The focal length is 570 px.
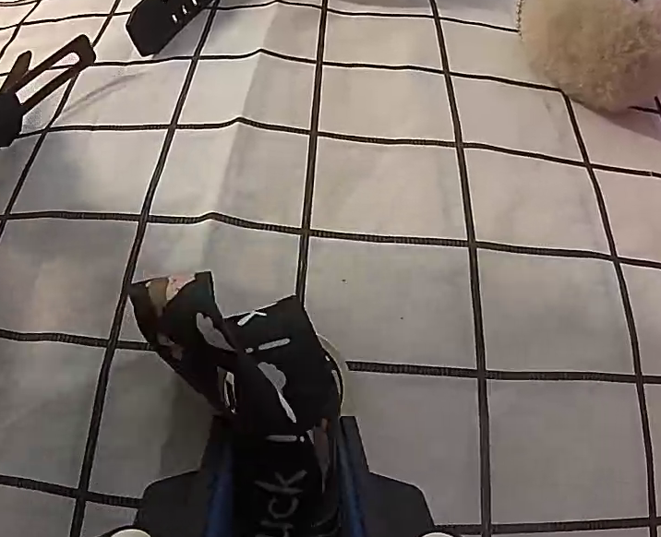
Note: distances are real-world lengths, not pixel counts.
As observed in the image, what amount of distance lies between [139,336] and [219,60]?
0.11 metres

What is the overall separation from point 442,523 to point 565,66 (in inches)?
6.37

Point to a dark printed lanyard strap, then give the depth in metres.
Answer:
(270, 509), 0.103 metres

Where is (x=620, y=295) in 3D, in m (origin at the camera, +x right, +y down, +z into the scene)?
(0.087, 0.007, 0.154)

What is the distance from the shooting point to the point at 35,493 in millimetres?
115

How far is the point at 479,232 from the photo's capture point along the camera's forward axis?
163mm

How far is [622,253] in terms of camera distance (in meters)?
0.16

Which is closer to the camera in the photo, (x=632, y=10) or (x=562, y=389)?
(x=562, y=389)

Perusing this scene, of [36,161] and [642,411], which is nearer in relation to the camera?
[642,411]

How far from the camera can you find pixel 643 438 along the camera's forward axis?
131 millimetres

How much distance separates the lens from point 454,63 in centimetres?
20.7

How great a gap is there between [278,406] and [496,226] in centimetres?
9.1

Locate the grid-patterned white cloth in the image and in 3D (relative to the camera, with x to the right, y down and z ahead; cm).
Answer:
[556, 325], at (6.2, 1.5, 14.8)

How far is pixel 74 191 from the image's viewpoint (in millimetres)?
164

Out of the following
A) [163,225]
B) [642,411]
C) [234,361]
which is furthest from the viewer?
[163,225]

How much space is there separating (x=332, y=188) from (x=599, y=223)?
8.6 centimetres

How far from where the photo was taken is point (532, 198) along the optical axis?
17.2 centimetres

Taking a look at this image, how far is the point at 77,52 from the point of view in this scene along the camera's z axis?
19.9 cm

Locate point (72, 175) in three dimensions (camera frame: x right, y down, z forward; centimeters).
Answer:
(-8.2, -3.1, 16.8)
